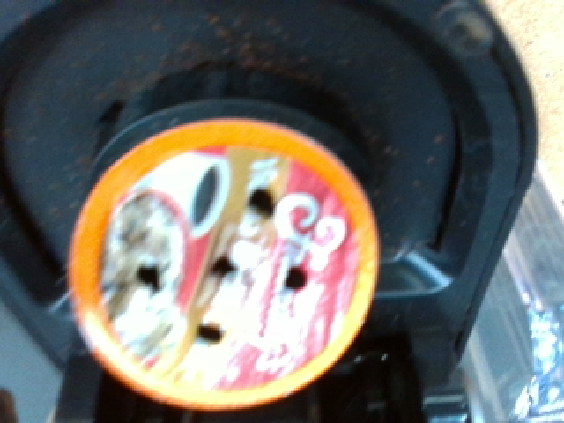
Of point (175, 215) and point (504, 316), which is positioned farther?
point (504, 316)

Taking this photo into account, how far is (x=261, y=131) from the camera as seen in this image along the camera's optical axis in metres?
0.08

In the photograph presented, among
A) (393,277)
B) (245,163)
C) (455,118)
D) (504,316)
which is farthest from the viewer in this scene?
(504,316)

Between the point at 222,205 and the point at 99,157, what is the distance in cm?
2.9

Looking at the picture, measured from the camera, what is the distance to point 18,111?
0.10 metres

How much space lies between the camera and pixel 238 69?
0.10 metres

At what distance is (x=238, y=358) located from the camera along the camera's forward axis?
0.10 metres

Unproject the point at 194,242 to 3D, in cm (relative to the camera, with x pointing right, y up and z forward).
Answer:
(-1.5, -0.5, 8.6)

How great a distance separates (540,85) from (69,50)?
413 mm

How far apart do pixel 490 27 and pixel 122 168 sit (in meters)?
0.06

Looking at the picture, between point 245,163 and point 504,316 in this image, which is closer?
point 245,163

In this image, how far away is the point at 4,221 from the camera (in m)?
0.12

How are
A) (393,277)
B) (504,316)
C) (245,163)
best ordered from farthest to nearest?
(504,316)
(393,277)
(245,163)

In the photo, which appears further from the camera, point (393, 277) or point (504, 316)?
point (504, 316)

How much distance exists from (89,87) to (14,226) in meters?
0.04

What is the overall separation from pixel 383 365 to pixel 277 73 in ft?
0.34

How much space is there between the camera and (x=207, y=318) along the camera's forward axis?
0.09m

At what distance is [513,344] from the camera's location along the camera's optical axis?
0.20 m

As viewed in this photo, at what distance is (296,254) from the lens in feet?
0.29

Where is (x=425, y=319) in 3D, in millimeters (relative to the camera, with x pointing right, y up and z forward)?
(36, -29, 146)

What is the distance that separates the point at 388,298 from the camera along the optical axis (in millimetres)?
139

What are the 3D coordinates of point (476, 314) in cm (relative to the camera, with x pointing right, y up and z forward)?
(5.0, -2.8, 14.5)

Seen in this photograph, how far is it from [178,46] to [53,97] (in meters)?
0.03
